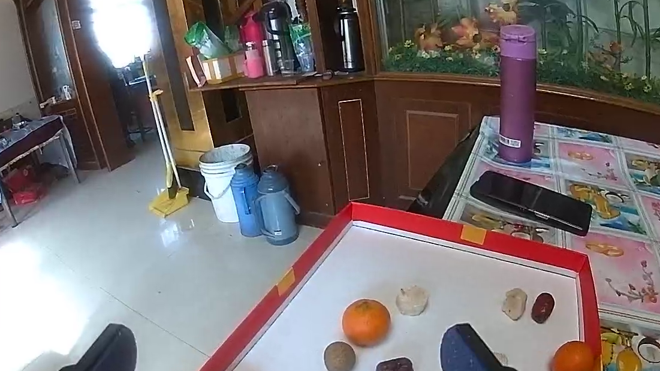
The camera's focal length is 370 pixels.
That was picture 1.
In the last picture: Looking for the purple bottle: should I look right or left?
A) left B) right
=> B)
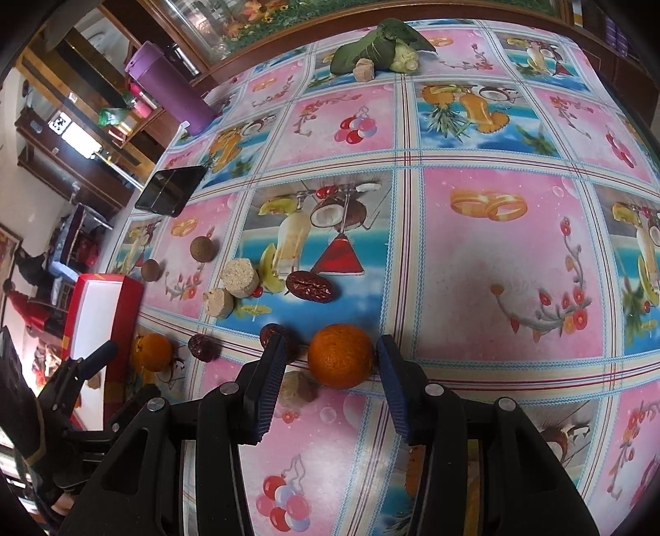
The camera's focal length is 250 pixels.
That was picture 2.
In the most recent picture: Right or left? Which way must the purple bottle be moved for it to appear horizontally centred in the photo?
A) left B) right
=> B)
